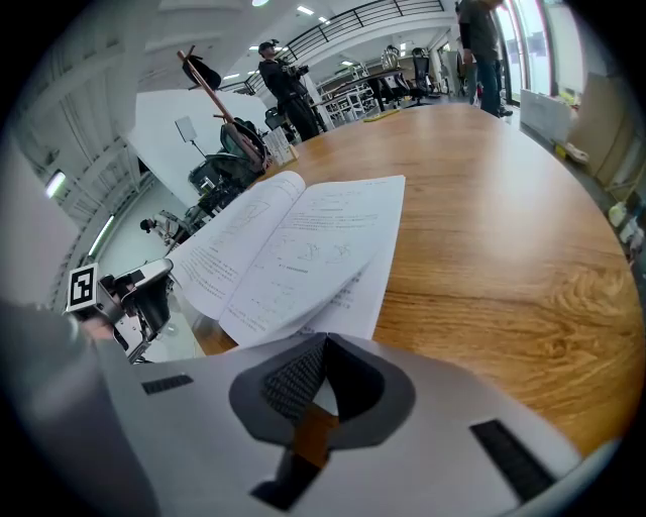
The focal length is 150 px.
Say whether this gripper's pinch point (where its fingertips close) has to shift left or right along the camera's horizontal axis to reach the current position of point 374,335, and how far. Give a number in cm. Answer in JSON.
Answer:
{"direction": "right", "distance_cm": 4.0}

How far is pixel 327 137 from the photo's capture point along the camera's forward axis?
562mm

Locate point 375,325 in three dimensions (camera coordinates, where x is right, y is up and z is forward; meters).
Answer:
(0.035, -0.047, 0.100)

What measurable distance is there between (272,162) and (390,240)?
2.882 ft

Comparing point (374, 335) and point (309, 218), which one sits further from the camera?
point (309, 218)

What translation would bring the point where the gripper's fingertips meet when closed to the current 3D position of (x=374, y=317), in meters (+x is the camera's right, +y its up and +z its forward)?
(0.042, 0.010, -0.003)

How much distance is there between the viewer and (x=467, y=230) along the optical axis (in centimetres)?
10.4

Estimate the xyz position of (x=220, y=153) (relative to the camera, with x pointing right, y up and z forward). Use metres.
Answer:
(-0.538, 0.529, 0.586)

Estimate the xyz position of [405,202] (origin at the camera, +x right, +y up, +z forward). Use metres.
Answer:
(0.087, 0.063, 0.154)

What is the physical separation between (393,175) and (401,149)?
0.100m

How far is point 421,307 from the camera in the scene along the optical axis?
9.3 cm

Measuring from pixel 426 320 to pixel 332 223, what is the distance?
0.139 meters

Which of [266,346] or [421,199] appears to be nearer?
[266,346]

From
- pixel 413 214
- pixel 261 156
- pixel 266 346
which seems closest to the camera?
pixel 266 346

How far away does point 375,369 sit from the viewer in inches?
2.43

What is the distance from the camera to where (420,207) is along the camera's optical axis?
14.0 centimetres

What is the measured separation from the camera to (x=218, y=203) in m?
1.261

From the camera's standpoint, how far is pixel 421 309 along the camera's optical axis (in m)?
0.092

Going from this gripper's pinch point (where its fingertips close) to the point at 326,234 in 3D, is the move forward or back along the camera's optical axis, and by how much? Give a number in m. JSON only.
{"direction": "forward", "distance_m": 0.067}

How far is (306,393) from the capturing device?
77 mm

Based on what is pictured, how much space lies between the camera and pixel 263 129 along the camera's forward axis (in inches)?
107.44

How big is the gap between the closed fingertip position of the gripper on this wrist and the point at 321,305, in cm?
2.9

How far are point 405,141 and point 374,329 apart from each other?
350 mm

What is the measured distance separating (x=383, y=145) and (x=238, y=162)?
75.5cm

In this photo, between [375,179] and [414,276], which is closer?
[414,276]

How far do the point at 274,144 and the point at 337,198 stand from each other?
0.515 meters

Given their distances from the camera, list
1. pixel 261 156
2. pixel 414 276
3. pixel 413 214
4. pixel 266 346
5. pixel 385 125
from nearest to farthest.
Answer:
pixel 266 346 < pixel 414 276 < pixel 413 214 < pixel 385 125 < pixel 261 156
